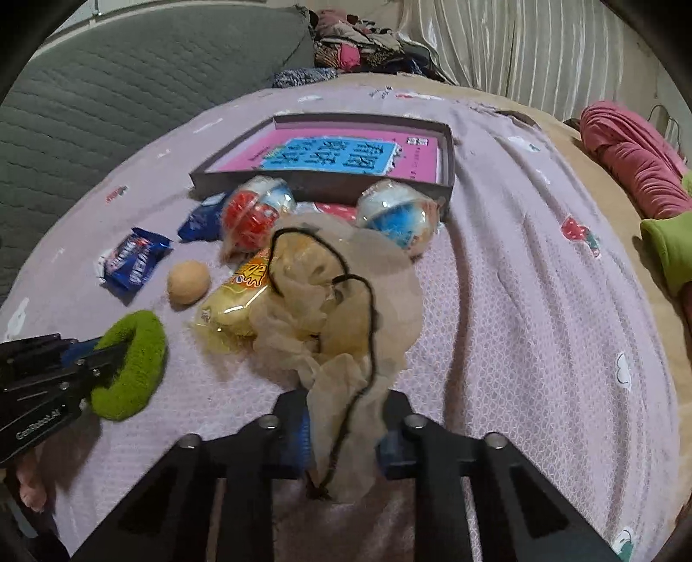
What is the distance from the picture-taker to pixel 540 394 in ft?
0.359

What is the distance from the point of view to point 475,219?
0.210 meters

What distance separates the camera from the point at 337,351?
0.338 ft

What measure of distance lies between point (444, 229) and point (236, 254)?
0.572ft

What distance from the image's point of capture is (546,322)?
13.8cm

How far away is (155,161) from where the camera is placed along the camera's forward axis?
38.3cm

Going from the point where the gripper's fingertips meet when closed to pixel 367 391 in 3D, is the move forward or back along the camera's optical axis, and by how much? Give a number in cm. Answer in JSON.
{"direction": "back", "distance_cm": 3.9}

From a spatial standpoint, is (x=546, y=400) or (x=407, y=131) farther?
(x=407, y=131)

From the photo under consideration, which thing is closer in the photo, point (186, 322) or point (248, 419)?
point (248, 419)

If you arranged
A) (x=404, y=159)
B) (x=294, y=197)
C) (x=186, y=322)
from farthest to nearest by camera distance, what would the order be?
1. (x=404, y=159)
2. (x=294, y=197)
3. (x=186, y=322)

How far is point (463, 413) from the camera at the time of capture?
0.371 ft

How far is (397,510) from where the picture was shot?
88 mm

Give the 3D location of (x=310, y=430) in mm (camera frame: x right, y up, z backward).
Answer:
(-11, -44, -83)

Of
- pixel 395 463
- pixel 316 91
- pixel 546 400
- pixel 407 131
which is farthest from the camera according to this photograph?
pixel 316 91

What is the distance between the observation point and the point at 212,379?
0.419ft

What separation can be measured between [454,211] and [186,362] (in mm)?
244

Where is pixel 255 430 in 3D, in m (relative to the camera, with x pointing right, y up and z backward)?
(-0.028, -0.040, -0.073)

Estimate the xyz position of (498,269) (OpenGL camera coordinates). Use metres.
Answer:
(0.112, 0.024, -0.169)

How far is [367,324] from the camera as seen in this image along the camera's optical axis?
9.7 cm

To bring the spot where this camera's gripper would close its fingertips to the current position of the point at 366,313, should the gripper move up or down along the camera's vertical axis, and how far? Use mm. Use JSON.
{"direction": "up", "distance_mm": 32}

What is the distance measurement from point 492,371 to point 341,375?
86mm

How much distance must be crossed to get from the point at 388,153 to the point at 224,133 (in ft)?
1.177

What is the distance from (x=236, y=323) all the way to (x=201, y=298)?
0.067m

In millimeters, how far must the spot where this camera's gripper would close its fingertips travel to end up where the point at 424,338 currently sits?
47

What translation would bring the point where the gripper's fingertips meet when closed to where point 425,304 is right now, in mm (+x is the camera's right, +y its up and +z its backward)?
(48, 35, -26)

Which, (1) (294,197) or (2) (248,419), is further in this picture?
(1) (294,197)

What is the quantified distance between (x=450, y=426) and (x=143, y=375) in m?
0.162
